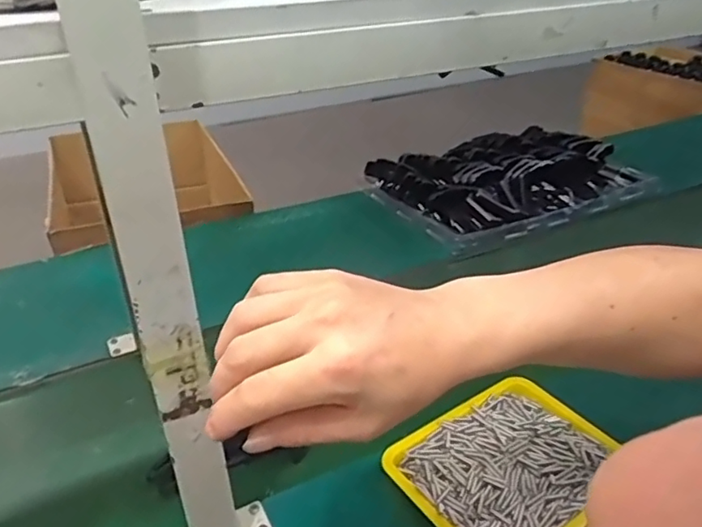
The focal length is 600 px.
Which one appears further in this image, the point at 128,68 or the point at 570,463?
the point at 570,463

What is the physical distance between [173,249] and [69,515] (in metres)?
0.360

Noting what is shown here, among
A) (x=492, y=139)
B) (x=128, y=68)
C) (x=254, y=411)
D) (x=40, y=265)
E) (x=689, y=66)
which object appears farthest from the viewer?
(x=689, y=66)

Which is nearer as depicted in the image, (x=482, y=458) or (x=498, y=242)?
(x=482, y=458)

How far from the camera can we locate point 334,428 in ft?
0.996

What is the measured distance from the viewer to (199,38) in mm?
372

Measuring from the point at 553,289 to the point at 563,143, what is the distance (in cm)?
104.2

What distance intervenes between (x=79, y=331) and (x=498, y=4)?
0.695 meters

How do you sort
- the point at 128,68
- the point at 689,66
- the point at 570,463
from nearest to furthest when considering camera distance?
the point at 128,68 → the point at 570,463 → the point at 689,66

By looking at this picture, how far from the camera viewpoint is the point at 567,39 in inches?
19.84

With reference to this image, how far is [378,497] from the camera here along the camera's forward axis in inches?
22.92

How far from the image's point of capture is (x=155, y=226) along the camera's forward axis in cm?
37.9

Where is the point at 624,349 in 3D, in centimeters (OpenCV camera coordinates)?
(16.0, 5.1, 35.0)

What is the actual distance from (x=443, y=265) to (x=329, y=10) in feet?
2.171

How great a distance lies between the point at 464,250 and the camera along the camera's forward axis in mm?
1024

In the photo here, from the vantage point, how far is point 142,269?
389 millimetres

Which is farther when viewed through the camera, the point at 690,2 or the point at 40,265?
the point at 40,265

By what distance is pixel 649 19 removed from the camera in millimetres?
541

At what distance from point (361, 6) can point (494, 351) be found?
0.259 m

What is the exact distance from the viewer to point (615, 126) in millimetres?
2204

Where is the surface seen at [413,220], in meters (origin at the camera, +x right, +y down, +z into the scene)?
(0.117, -0.079, 1.110)

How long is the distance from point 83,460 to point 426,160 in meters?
0.864

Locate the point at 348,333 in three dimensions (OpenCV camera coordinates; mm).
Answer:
(-1, 34, 290)
